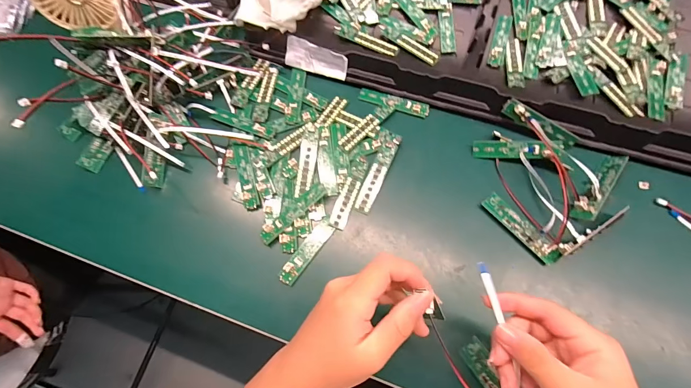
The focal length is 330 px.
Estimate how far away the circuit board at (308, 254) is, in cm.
33.5
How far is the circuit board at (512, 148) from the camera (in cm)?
35.0
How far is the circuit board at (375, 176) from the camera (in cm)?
35.9
